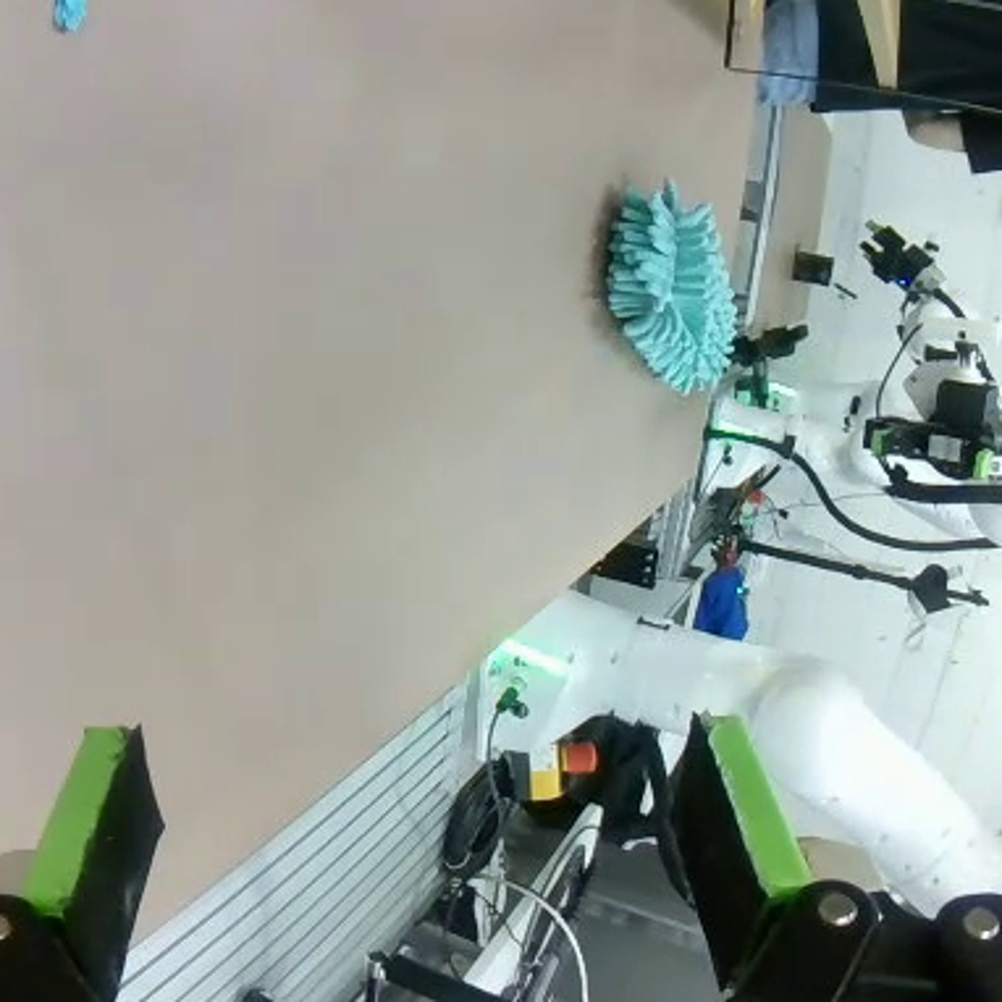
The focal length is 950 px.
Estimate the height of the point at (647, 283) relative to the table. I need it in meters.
0.027
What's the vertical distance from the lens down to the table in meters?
0.195
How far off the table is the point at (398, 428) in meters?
0.000
